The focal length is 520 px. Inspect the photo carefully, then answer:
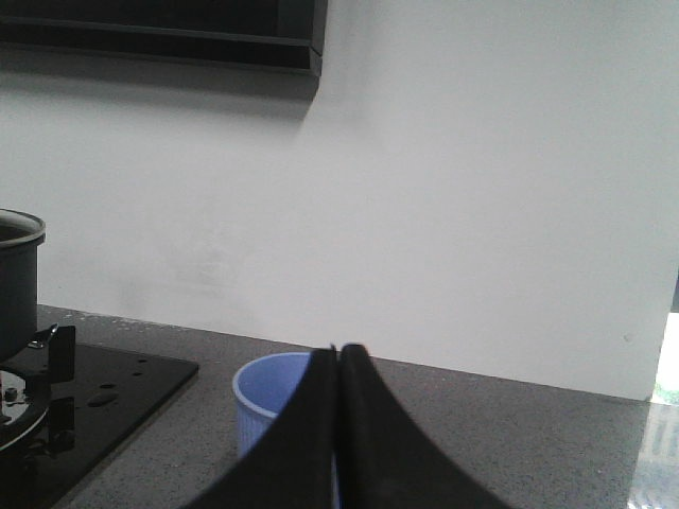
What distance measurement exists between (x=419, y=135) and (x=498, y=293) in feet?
0.62

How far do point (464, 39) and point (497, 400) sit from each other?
0.37 m

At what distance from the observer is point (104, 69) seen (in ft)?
1.97

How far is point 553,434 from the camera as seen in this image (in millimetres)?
486

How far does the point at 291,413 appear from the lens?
0.08m

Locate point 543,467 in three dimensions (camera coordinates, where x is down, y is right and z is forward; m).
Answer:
(0.185, 0.171, 0.434)

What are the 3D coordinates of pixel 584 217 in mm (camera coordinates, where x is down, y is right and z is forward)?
(-25, 254, 539)

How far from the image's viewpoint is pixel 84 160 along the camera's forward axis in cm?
62.3

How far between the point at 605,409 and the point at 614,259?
0.508 feet

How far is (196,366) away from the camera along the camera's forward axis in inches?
20.47

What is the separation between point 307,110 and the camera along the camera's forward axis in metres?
0.57

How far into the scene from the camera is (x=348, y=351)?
10.8 cm

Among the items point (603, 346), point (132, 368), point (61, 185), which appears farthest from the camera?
point (61, 185)

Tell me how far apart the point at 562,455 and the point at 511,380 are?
13.6 cm

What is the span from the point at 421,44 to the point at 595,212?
24.6 centimetres

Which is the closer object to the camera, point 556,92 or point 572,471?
point 572,471

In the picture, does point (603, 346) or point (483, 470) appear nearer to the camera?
point (483, 470)

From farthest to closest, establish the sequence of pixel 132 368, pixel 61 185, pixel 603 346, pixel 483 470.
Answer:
pixel 61 185 → pixel 603 346 → pixel 132 368 → pixel 483 470

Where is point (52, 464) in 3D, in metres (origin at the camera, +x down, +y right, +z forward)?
(0.150, -0.192, 0.356)

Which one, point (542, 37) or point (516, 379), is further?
point (516, 379)

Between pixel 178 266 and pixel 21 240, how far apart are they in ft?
0.86

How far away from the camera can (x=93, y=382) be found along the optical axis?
18.57 inches

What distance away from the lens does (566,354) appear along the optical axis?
22.47 inches
